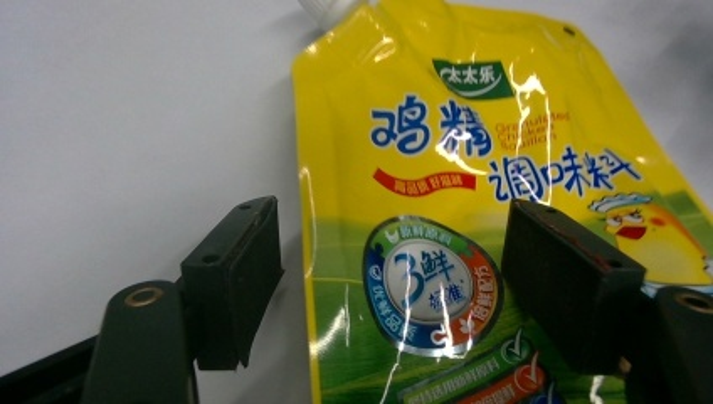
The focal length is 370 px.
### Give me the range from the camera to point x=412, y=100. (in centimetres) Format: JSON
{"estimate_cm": 13.1}

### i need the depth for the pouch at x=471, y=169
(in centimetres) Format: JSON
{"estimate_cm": 13.0}

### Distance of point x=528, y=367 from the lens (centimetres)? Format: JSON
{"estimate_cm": 8.5}

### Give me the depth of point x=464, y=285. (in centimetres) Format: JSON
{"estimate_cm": 10.4}

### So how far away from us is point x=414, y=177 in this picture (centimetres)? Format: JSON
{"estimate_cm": 12.2}

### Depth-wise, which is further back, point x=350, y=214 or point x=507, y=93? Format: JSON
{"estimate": "point x=507, y=93"}

